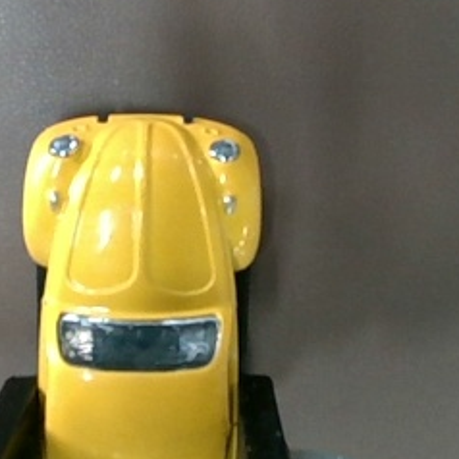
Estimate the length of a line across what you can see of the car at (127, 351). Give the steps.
Real size ≈ 3.6 cm
Edges: (39, 351), (238, 351)
Size in the image = 238 − 39 = 199 px
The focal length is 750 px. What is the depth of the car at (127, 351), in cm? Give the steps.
Depth = focal length × real size ÷ size in the image = 750 × 3.6 ÷ 199 = 13.6 cm
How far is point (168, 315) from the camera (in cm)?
13.1
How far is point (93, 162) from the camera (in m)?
0.14
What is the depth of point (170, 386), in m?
0.13
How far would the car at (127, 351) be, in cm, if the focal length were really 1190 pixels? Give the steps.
Depth = focal length × real size ÷ size in the image = 1190 × 3.6 ÷ 199 = 21.5 cm
